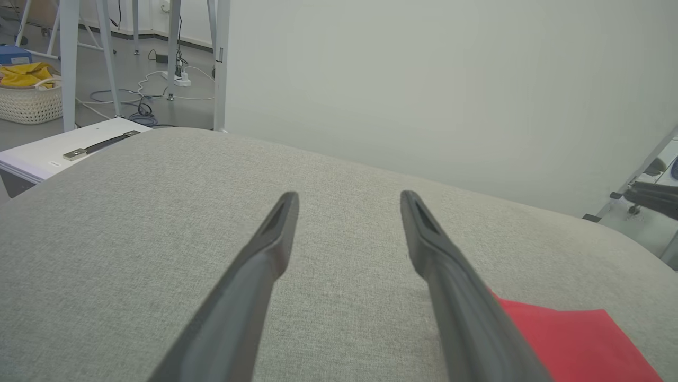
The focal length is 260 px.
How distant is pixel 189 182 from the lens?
1.050 feet

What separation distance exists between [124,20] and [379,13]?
2.809 metres

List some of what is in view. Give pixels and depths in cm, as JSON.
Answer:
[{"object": "garment", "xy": [578, 340], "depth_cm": 23.9}]

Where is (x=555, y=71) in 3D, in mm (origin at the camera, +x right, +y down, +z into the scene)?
(514, -261, 591)

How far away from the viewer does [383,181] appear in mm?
443

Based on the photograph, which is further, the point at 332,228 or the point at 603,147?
the point at 603,147

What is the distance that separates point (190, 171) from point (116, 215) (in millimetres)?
103

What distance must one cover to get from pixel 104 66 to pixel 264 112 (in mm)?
1789

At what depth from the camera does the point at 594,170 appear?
0.709 metres

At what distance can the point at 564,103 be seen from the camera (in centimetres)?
62.5

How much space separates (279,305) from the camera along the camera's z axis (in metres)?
0.217

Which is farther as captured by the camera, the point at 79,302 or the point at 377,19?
the point at 377,19

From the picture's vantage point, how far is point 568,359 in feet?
0.725

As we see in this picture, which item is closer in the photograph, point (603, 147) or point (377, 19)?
point (377, 19)

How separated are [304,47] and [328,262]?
0.536 metres

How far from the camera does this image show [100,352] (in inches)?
6.38

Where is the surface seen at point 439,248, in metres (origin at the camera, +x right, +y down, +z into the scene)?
(0.030, 0.019, 0.076)

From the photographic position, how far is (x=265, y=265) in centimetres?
7.4
